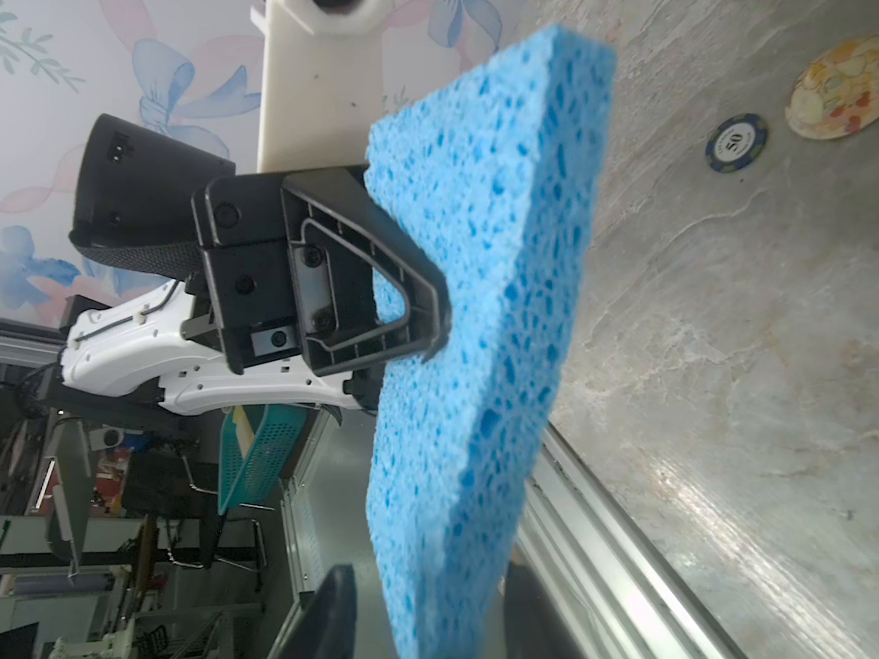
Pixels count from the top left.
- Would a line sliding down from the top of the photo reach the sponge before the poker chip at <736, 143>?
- No.
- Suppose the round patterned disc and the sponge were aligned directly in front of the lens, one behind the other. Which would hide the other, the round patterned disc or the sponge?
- The sponge.
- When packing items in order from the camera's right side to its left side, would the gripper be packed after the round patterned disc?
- Yes.
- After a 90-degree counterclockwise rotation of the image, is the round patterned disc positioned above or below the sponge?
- Above.
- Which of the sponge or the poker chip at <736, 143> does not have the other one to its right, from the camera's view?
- The poker chip.
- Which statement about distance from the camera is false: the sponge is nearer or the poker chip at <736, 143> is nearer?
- The poker chip is nearer.
